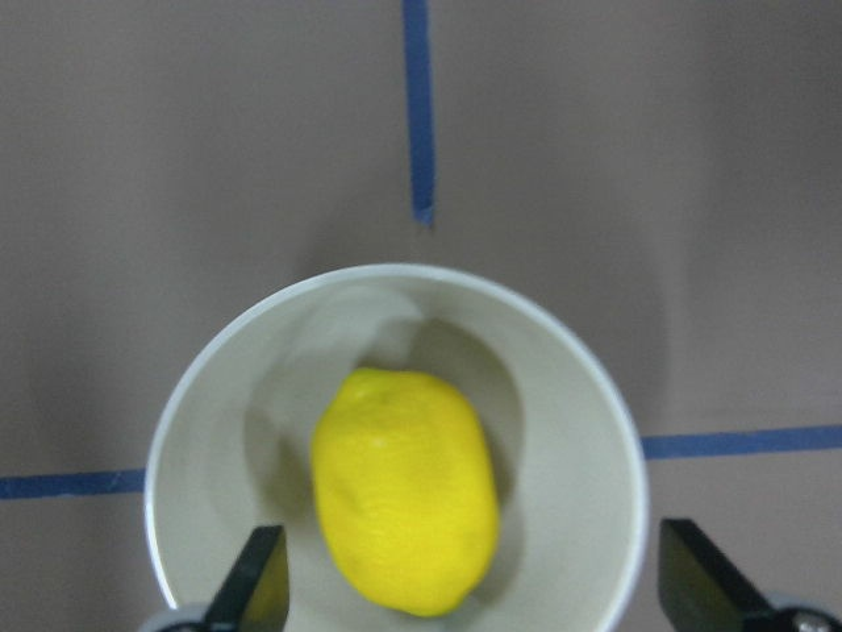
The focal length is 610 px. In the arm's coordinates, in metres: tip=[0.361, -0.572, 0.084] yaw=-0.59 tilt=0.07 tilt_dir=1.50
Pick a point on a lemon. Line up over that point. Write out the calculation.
Lemon: pixel (399, 457)
Where the gripper would land: (465, 490)
Offset right in the image ≈ -0.020 m
Offset up in the image ≈ 0.012 m
Image right, in the arm's axes = (cos(yaw), sin(yaw)) = (cos(-0.59), sin(-0.59)) = (0.831, -0.556)
Image up, in the arm's axes = (-sin(yaw), cos(yaw)) = (0.556, 0.831)
Move = offset right × image right + offset up × image up = -0.020 × (0.831, -0.556) + 0.012 × (0.556, 0.831) = (-0.010, 0.021) m
New position = tip + move = (0.361, -0.572) + (-0.010, 0.021) = (0.351, -0.551) m
Distance to move = √((-0.010)² + 0.021²) = 0.023 m
Lined up to begin with (within 0.02 m)? 0.023 ≥ 0.02, so no
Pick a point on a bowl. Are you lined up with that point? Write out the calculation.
Bowl: pixel (229, 454)
Where the gripper would land: (465, 490)
Offset right in the image ≈ -0.085 m
Offset up in the image ≈ 0.006 m
Image right, in the arm's axes = (cos(yaw), sin(yaw)) = (cos(-0.59), sin(-0.59)) = (0.831, -0.556)
Image up, in the arm's axes = (-sin(yaw), cos(yaw)) = (0.556, 0.831)
Move = offset right × image right + offset up × image up = -0.085 × (0.831, -0.556) + 0.006 × (0.556, 0.831) = (-0.067, 0.052) m
New position = tip + move = (0.361, -0.572) + (-0.067, 0.052) = (0.294, -0.520) m
Distance to move = √((-0.067)² + 0.052²) = 0.085 m
Lined up (within 0.02 m)? 0.085 ≥ 0.02, so no
